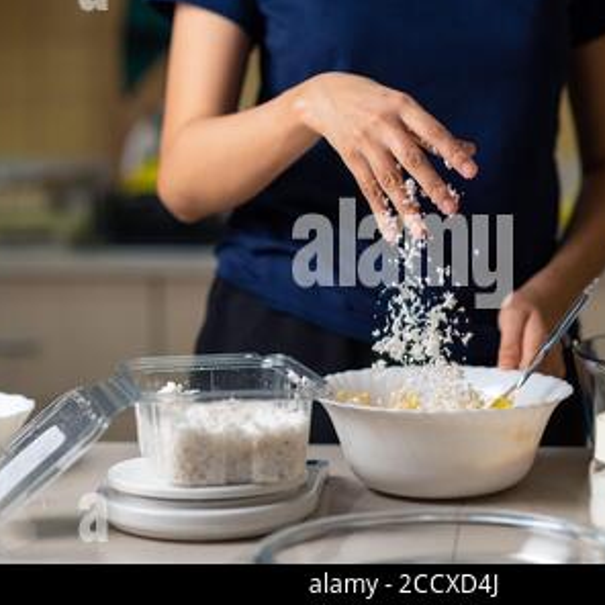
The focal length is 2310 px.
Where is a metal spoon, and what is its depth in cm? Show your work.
Position in the image: (546, 346)
Endpoints: (497, 407), (597, 281)
Size in pixels = sqrt((597 - 497)^2 + (407 - 281)^2) = 161 px
Physical size ≈ 11.9 cm
Distance from the camera = focal length * physical size / size in pixels = 2310 * 11.9 / 161 = 170.7 cm
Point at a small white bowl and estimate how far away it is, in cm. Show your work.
Position in the image: (442, 436)
Endpoints: (340, 440), (542, 432)
Size in pixels = sqrt((542 - 340)^2 + (440 - 432)^2) = 202 px
Physical size ≈ 14.4 cm
Distance from the camera = focal length * physical size / size in pixels = 2310 * 14.4 / 202 = 164.7 cm
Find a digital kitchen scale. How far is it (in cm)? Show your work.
Position in the image: (209, 507)
Endpoints: (107, 505), (315, 505)
Size in pixels = 315 - 107 = 208 px
Physical size ≈ 14.1 cm
Distance from the camera = focal length * physical size / size in pixels = 2310 * 14.1 / 208 = 156.6 cm
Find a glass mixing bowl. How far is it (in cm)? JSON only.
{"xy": [442, 542], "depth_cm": 150.1}
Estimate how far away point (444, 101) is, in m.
1.954
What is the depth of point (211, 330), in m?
2.101
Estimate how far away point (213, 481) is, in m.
1.576
